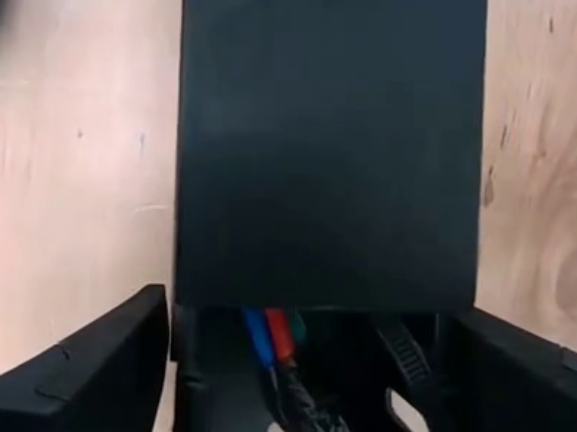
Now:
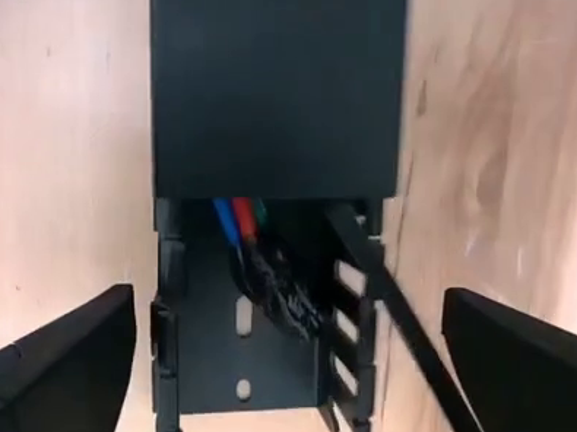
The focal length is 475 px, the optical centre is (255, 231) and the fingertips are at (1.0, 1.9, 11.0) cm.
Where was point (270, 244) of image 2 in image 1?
[311, 367]
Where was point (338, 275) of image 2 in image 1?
[390, 406]
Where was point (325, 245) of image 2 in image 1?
[375, 368]
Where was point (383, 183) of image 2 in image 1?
[453, 296]
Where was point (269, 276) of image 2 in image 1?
[309, 408]
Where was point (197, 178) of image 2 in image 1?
[224, 282]
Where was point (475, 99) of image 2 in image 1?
[549, 189]
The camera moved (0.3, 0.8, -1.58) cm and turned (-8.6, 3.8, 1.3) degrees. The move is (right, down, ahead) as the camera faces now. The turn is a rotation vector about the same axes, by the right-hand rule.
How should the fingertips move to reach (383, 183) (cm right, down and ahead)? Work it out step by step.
Same point in image 1: (453, 296)
Lens distortion: small
With the camera's turn undone = (453, 296) rotated by (8.6, -3.8, -1.3) degrees = (416, 220)
Disparity in y = 220 - 183 = 37 px
Pixels from centre = 220 - 231 = -11 px
Depth = (focal length × move down - pixels from centre × move ahead) / disparity = (475 × 0.8 - (-11) × (-1.58)) / 37 = (380 - 17.38) / 37 = 362.62 / 37 = 9.8 cm
Right of the camera = (x - centre x) × depth / focal length = (383 - 255) × 9.8 / 475 = 2.6 cm
Down from the camera = (y - centre y) × depth / focal length = (183 - 231) × 9.8 / 475 = -1.0 cm
Offset = (right, down, depth) - fingertips = (2.6, -1.0, 9.8) - (1.0, 1.9, 11.0) = (1.6, -2.9, -1.2) cm
Would closing now pinch that exact spot? no
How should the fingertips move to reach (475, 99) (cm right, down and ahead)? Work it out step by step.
Same point in image 1: (549, 189)
Lens distortion: small
With the camera's turn undone = (549, 189) rotated by (8.6, -3.8, -1.3) degrees = (512, 112)
Disparity in x = 512 - 475 = 37 px
Pixels from centre = 512 - 255 = 257 px
Depth = (focal length × move right - pixels from centre × move ahead) / disparity = (475 × 0.3 - 257 × (-1.58)) / 37 = (142.5 - (-406.06)) / 37 = 548.56 / 37 = 14.8 cm
Right of the camera = (x - centre x) × depth / focal length = (475 - 255) × 14.8 / 475 = 6.9 cm
Down from the camera = (y - centre y) × depth / focal length = (99 - 231) × 14.8 / 475 = -4.1 cm
Offset = (right, down, depth) - fingertips = (6.9, -4.1, 14.8) - (1.0, 1.9, 11.0) = (5.9, -6.0, 3.8) cm
Would closing now pinch that exact spot? no
